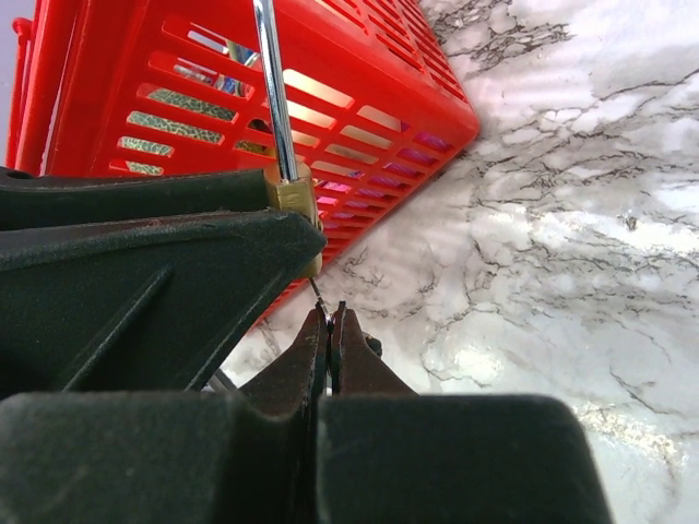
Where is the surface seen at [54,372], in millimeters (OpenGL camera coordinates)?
(-68, -25, -97)

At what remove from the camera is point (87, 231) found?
9.1cm

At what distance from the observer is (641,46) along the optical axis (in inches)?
8.74

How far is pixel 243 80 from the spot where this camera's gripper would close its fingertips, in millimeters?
106

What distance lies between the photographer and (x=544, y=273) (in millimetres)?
251

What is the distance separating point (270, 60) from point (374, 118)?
146 millimetres

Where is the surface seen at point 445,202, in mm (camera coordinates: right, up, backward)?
(67, 45, -311)

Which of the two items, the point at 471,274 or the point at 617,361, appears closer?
the point at 617,361

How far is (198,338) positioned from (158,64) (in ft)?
0.35

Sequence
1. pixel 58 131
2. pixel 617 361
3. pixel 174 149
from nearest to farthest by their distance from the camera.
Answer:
pixel 58 131
pixel 174 149
pixel 617 361

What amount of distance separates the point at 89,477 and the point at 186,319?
0.248 feet

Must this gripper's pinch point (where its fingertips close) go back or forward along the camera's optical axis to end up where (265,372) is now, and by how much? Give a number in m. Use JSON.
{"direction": "back", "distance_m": 0.057}

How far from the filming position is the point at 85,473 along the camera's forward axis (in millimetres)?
31

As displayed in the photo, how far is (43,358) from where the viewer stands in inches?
3.73

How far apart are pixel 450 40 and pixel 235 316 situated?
0.30 metres

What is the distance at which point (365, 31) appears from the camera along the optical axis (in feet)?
0.68

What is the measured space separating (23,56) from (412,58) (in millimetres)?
415

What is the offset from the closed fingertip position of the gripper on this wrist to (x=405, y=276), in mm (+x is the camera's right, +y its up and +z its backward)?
(47, 10, -185)

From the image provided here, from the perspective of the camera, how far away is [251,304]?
0.351 ft

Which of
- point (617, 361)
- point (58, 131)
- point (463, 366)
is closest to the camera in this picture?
point (58, 131)

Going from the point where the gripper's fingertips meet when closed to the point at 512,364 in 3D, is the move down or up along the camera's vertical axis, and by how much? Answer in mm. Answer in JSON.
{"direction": "down", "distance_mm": 41}

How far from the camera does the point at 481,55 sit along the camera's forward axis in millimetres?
297

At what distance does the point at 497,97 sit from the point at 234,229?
0.809ft

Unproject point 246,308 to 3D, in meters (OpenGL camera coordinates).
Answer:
(-0.026, -0.011, -0.107)

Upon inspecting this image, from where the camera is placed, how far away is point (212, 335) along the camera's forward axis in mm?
107

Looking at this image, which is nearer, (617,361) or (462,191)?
(617,361)

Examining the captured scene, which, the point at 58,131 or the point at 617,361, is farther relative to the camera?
the point at 617,361
